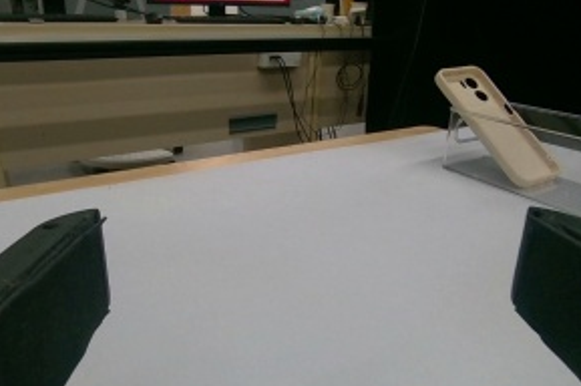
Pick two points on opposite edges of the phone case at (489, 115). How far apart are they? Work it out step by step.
Actual size ≈ 17.2 cm
Endpoints: (452, 68), (543, 183)
Apparent size = sqrt((543 - 452)^2 + (183 - 68)^2) = 147 px
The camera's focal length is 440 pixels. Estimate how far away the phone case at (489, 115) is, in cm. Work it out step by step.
Distance = focal length * actual size / apparent size = 440 * 17.2 / 147 = 51.5 cm
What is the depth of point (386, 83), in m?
1.569
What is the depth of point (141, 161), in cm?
212.3
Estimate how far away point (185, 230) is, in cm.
36.8
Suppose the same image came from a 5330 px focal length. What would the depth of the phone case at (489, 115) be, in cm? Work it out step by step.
Distance = focal length * actual size / apparent size = 5330 * 17.2 / 147 = 623.6 cm
